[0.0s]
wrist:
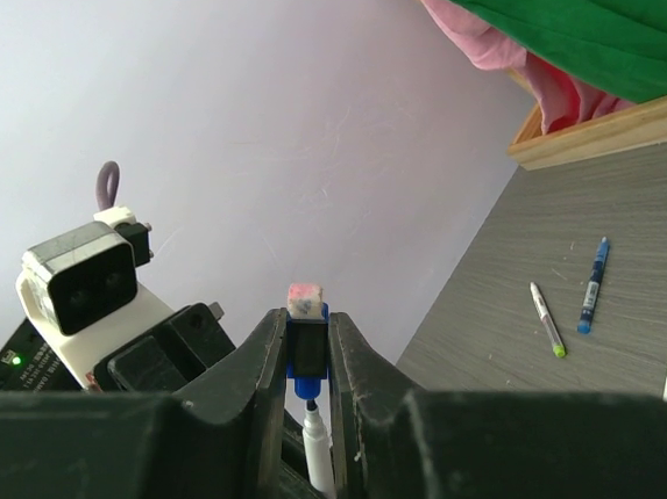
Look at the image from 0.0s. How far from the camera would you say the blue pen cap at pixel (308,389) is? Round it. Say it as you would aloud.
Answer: fourteen centimetres
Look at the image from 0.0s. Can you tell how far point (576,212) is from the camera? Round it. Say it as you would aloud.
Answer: fifty-nine centimetres
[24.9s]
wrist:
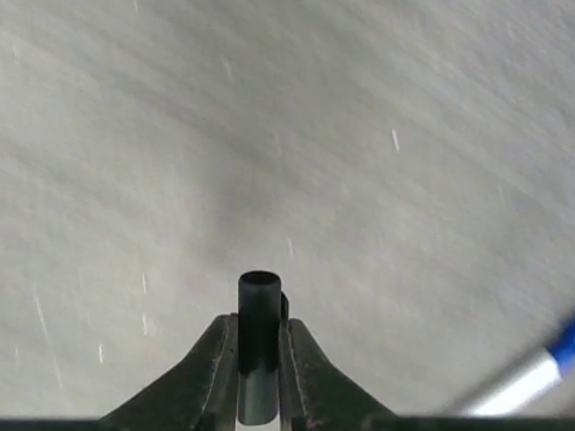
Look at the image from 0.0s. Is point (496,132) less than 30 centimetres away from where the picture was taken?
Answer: no
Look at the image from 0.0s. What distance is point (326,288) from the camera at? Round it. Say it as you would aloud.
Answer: eighty centimetres
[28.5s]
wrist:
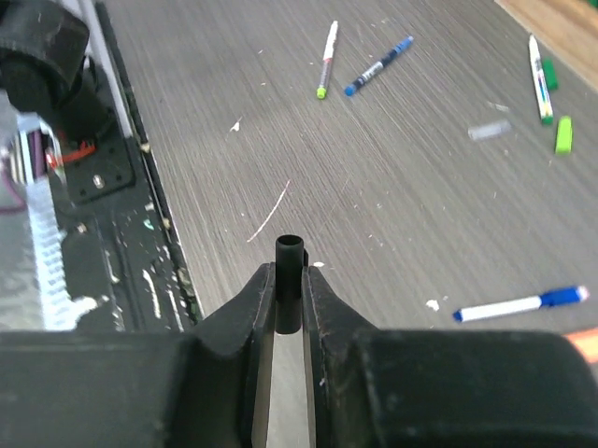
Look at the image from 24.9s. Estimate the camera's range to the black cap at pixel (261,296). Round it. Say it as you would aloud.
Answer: fourteen centimetres
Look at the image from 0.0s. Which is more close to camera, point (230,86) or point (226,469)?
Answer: point (226,469)
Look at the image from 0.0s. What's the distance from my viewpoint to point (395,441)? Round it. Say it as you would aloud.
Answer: four centimetres
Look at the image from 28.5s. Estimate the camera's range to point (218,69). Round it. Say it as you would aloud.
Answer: forty-six centimetres
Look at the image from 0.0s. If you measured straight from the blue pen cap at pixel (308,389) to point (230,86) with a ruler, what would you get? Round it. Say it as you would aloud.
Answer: seventy-one centimetres
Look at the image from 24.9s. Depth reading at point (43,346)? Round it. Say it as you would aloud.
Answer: twenty-one centimetres
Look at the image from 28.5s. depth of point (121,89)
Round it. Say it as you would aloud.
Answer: forty-six centimetres
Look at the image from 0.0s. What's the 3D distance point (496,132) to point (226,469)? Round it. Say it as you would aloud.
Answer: eighty-eight centimetres
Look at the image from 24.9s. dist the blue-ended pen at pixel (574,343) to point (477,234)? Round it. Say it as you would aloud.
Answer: six centimetres
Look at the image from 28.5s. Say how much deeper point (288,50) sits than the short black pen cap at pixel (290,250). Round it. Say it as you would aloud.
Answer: thirty-two centimetres
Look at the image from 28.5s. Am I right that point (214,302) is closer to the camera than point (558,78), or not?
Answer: yes
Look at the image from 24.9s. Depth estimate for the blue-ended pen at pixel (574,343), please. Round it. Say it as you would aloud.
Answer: twenty-one centimetres
